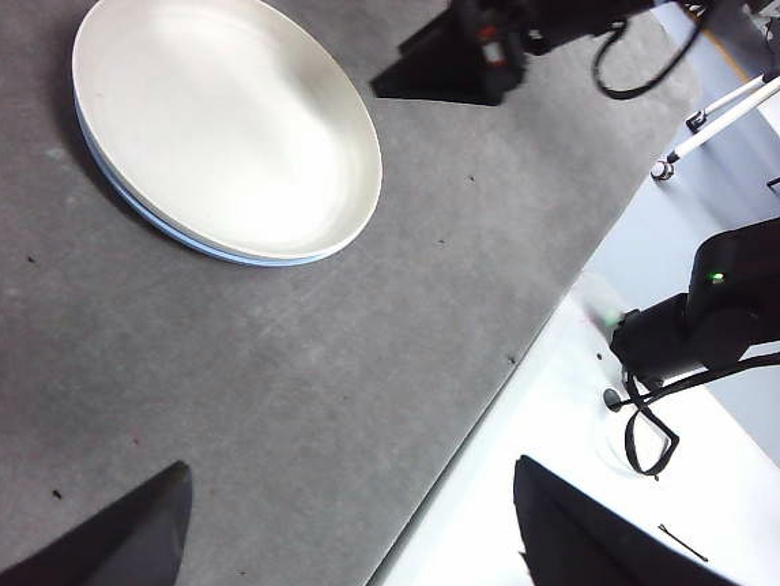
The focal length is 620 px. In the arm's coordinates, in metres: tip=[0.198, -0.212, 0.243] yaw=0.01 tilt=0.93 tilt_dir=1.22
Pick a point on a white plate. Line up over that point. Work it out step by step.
White plate: pixel (222, 115)
Going straight down, the gripper lands at: (162, 584)
Offset right in the picture ~ -0.005 m, ignoring height (the point only appears right of the landing spot because of the viewpoint)
Offset up in the picture ~ 0.291 m
Picture right, in the arm's axes = (cos(yaw), sin(yaw)) = (cos(0.01), sin(0.01)) = (1.000, 0.010)
Picture up, in the arm's axes = (-sin(yaw), cos(yaw)) = (-0.010, 1.000)
Move = offset right * picture right + offset up * picture up = -0.005 * (1.000, 0.010) + 0.291 * (-0.010, 1.000) = (-0.008, 0.291) m
Target = tip + move = (0.198, -0.212) + (-0.008, 0.291) = (0.190, 0.079) m
Length of the move = sqrt((-0.008)**2 + 0.291**2) = 0.291 m
Already lined up (within 0.02 m)? 0.291 >= 0.02, so no
